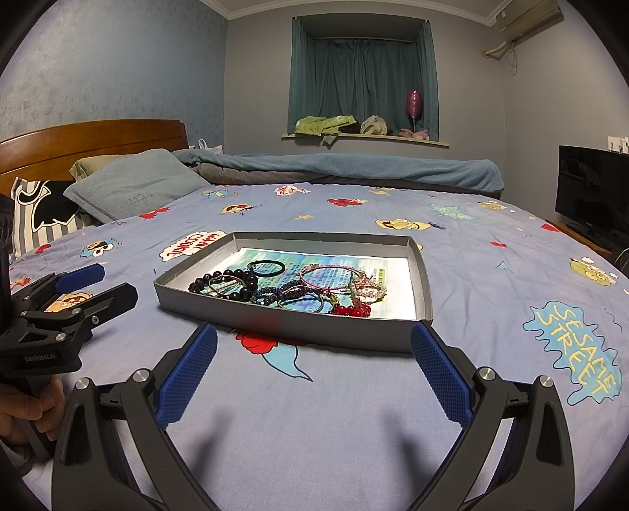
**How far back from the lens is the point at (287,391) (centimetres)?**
around 14.9 centimetres

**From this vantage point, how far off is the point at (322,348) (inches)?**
around 7.5 inches

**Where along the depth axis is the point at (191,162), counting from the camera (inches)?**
around 48.9 inches

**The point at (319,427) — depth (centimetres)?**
around 12.0 centimetres

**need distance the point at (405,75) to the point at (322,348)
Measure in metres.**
around 3.138 metres

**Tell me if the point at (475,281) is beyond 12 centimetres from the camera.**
yes

